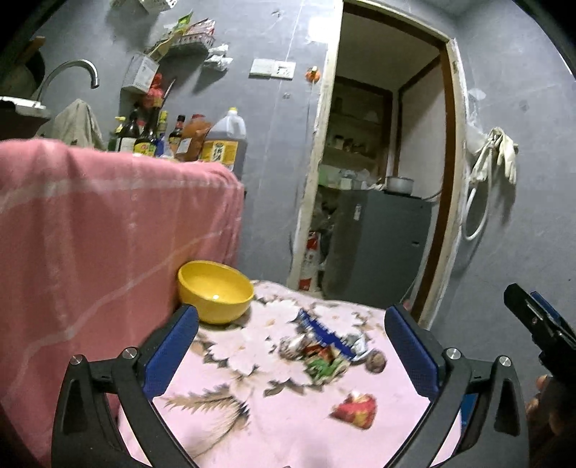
Which of the yellow bowl at (x=215, y=291) and the red wrapper at (x=355, y=410) is at the greater distance from the camera?
the yellow bowl
I'd like the distance from the camera to the pink floral tablecloth at (x=288, y=428).
17.0 centimetres
Give me the range from the camera to the blue wrapper at (x=326, y=333).
34.2 centimetres
How far does the camera sit from the spot at pixel (x=405, y=295)?
123.3 centimetres
Tell me the distance between the camera and the spot at pixel (x=136, y=246).
19.2 centimetres
For this image, determine the depth of the spot at pixel (x=132, y=172).
15.9 centimetres
Calculate the distance from the spot at pixel (x=405, y=295) to the yellow bowl at (x=215, y=291).
122.3 centimetres
From this vantage point, how far off is the spot at pixel (x=307, y=63)?
67.5 centimetres
